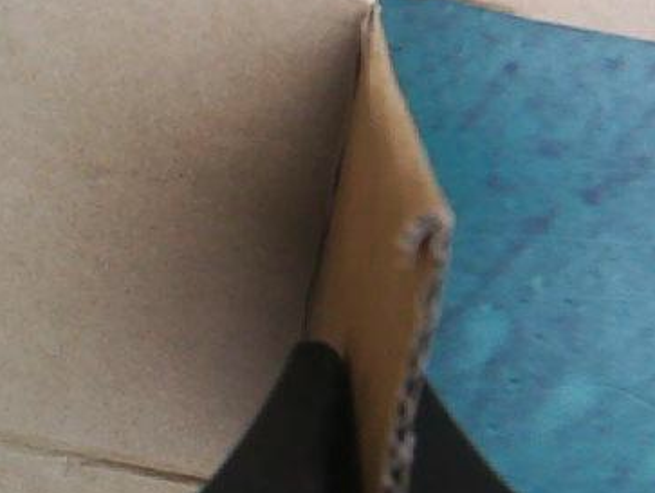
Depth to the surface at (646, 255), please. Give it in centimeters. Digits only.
15.9
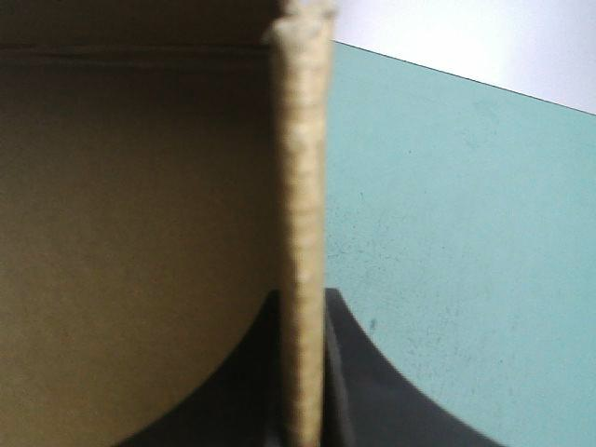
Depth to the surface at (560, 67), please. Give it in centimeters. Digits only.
61.9
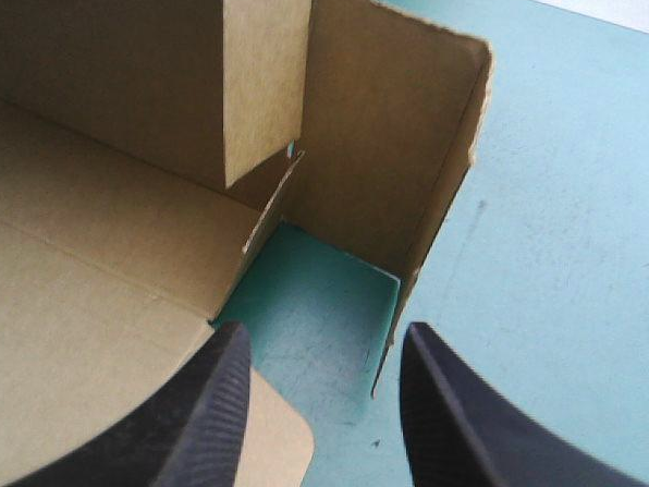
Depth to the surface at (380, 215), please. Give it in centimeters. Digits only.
36.0
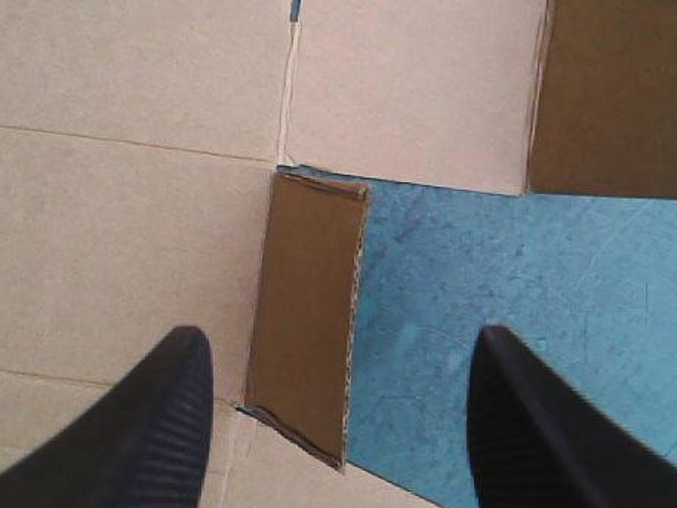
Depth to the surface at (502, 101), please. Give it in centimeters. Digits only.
30.7
